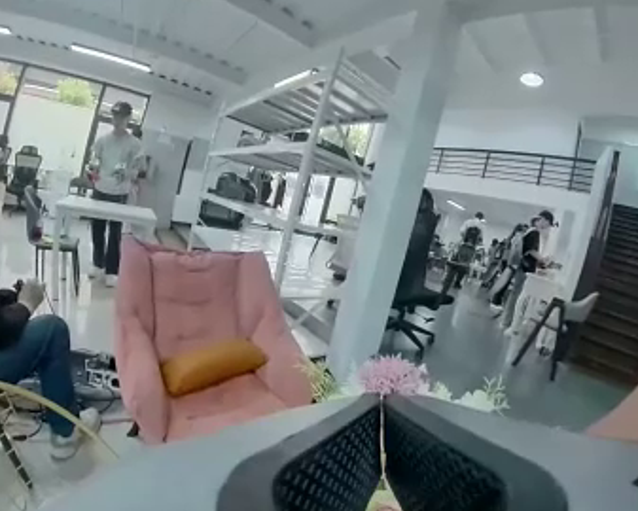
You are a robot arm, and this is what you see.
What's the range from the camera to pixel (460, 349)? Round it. 2.2 metres
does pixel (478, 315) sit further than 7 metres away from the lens No
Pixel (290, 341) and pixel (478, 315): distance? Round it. 3.3 metres
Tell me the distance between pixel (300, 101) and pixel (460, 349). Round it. 2.4 metres
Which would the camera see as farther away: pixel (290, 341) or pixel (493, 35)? Pixel (493, 35)
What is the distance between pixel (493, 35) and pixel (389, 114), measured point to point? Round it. 6.1 metres
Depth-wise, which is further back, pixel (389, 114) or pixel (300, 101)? Pixel (300, 101)
